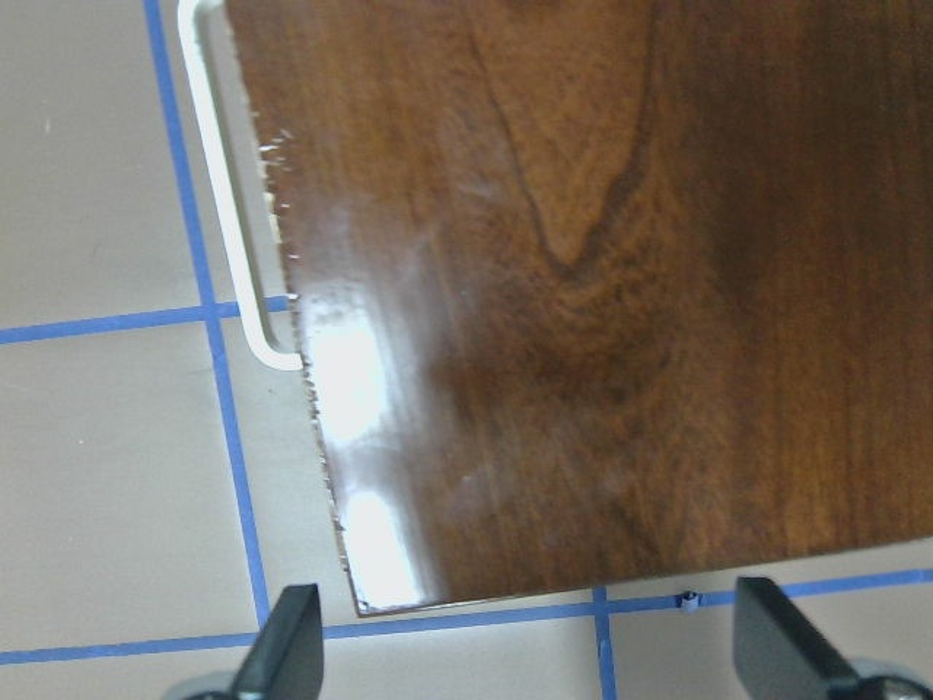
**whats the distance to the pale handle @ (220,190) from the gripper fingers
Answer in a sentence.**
That's about 21.8 centimeters.

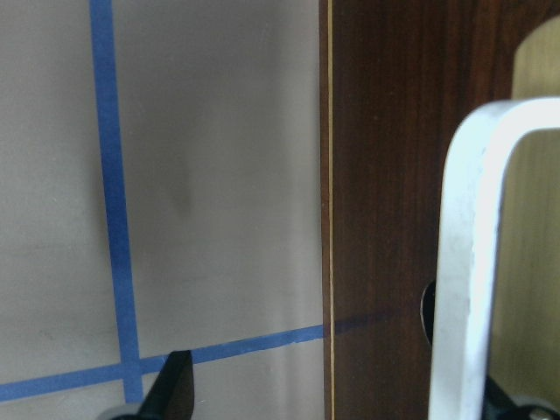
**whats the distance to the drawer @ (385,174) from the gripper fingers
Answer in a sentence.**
That's about 8.9 centimeters.

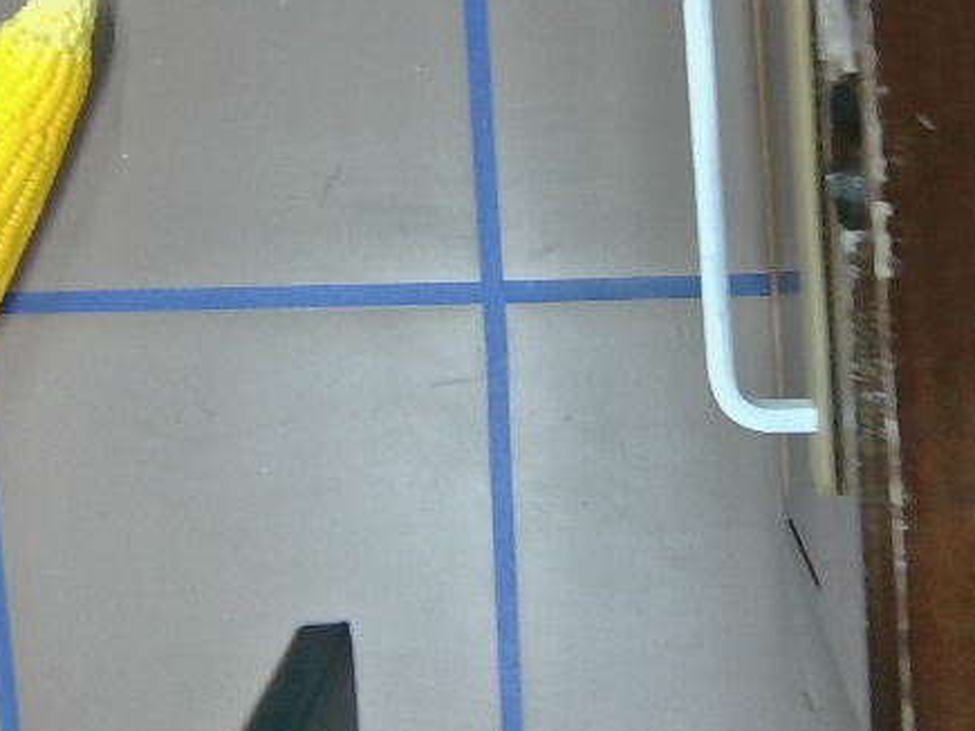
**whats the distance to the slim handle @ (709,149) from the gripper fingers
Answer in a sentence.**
That's about 17.2 centimeters.

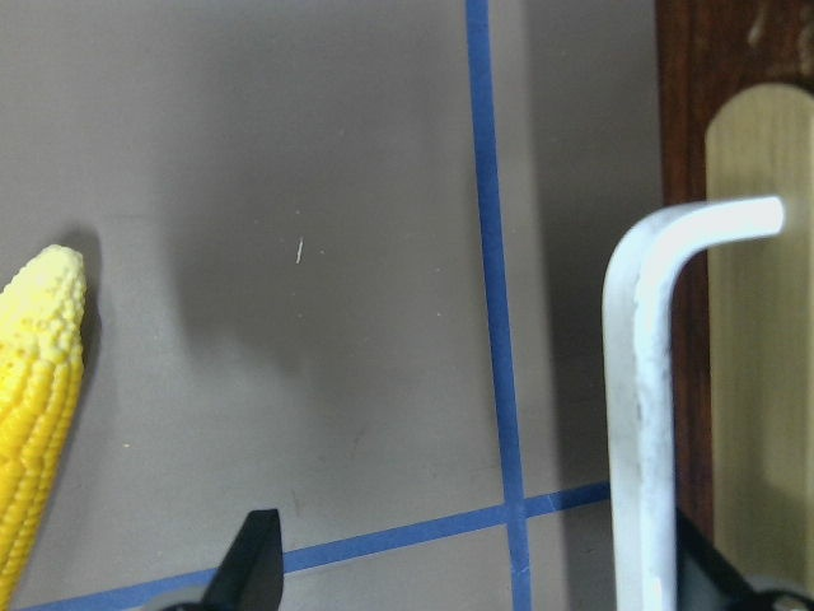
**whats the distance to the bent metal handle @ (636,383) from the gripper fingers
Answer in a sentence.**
That's about 6.3 centimeters.

